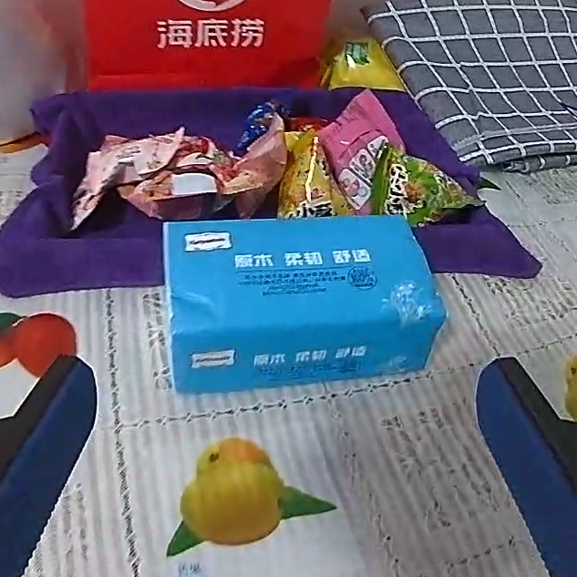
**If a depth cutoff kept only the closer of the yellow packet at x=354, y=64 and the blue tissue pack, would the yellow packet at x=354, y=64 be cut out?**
yes

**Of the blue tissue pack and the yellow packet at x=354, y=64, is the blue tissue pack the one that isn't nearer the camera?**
no

